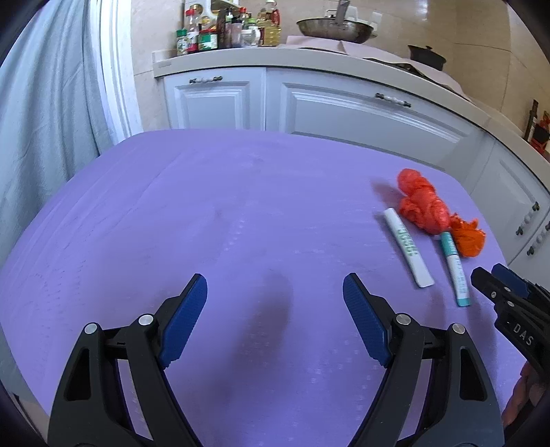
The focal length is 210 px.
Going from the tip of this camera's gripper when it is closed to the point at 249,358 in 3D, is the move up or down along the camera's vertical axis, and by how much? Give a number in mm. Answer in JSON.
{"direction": "down", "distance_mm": 55}

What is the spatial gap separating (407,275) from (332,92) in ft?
1.890

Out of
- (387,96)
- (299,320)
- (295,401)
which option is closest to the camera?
(295,401)

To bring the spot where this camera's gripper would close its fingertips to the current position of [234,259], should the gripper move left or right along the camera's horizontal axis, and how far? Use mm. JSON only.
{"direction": "left", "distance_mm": 35}

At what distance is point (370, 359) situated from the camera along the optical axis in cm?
11.6

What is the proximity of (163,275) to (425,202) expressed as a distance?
27.2 centimetres

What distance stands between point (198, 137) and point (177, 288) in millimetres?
305

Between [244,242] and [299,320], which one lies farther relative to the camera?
[244,242]

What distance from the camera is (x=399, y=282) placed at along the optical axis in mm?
162

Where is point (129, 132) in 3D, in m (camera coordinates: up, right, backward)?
(0.297, -0.488, -0.535)

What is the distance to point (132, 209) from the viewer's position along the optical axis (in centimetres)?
21.3

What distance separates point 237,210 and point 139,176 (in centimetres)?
17.9

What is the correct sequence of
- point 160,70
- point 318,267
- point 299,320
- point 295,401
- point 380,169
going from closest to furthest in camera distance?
1. point 295,401
2. point 299,320
3. point 318,267
4. point 380,169
5. point 160,70

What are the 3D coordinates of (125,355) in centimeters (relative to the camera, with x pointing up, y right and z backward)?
(-5.3, -6.0, -5.6)

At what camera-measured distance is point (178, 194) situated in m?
0.235

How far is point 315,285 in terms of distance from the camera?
16.1 centimetres

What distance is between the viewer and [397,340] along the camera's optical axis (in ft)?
0.204

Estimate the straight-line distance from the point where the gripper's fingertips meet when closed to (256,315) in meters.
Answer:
0.036

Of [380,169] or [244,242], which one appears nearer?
[244,242]

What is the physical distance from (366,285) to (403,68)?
0.678m

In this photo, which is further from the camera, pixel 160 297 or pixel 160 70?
pixel 160 70

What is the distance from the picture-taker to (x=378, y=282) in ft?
0.532

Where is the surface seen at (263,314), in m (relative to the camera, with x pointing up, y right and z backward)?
(-0.065, -0.009, -0.142)

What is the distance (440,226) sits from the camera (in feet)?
0.590

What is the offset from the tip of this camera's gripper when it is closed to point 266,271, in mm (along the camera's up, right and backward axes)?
(-5, -8, -37)

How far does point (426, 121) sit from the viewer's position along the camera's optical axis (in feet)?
1.650

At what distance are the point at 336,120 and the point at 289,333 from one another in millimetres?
636
